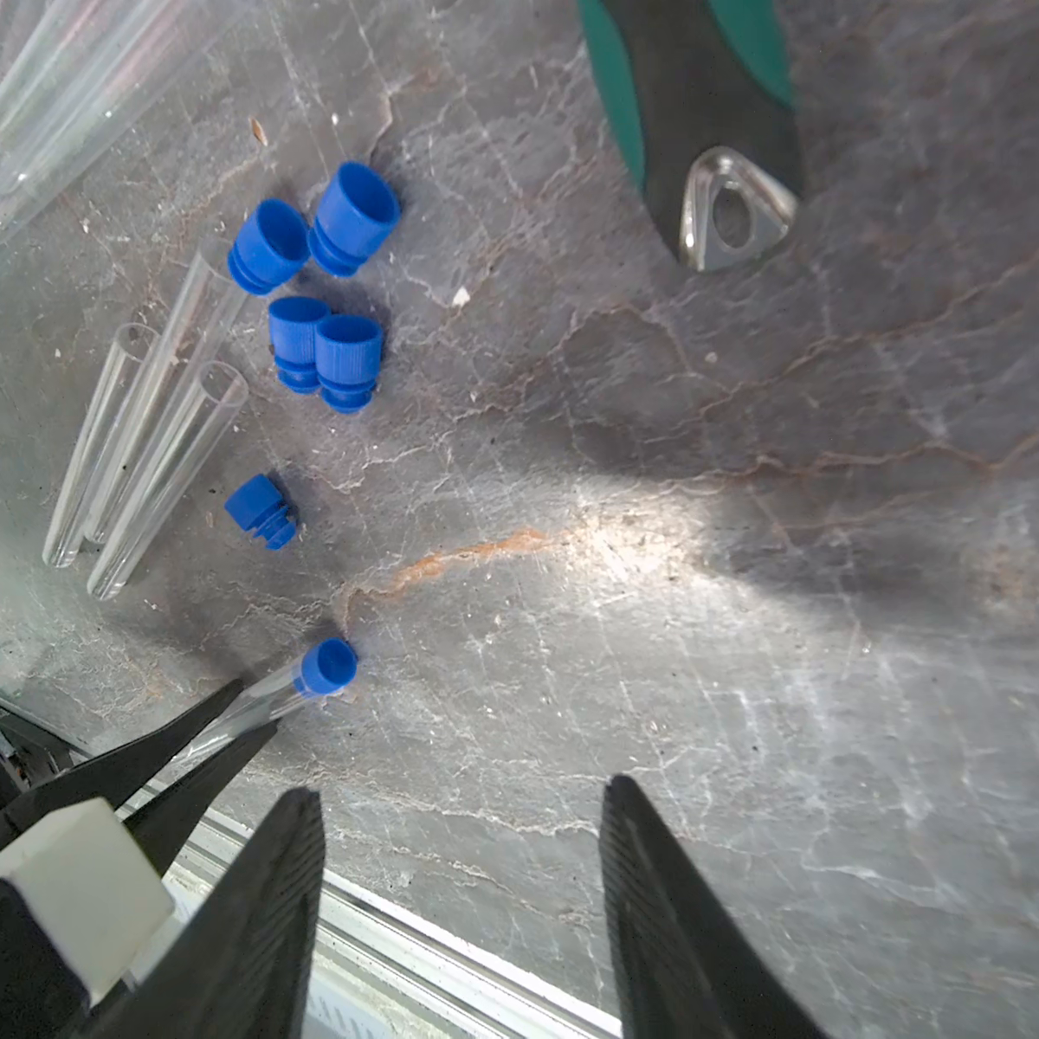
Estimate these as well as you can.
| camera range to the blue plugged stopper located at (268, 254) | 14 cm |
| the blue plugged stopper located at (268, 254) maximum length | 2 cm |
